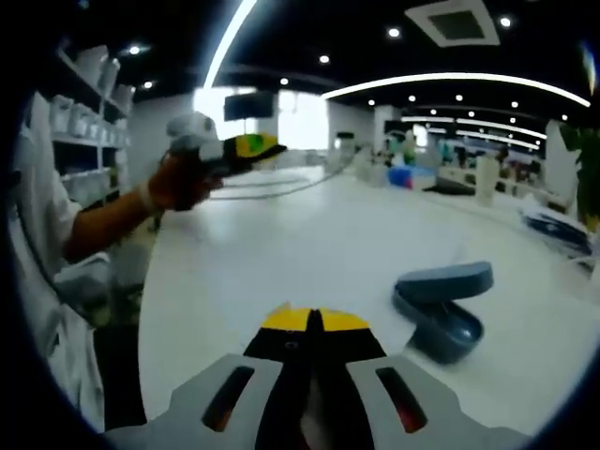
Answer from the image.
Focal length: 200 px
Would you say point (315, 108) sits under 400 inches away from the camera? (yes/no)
yes

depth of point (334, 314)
around 3.9 inches

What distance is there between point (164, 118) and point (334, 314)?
around 189.0 inches

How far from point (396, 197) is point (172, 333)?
around 18.5 inches

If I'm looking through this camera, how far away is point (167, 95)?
around 111.6 inches

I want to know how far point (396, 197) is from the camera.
around 17.3 inches

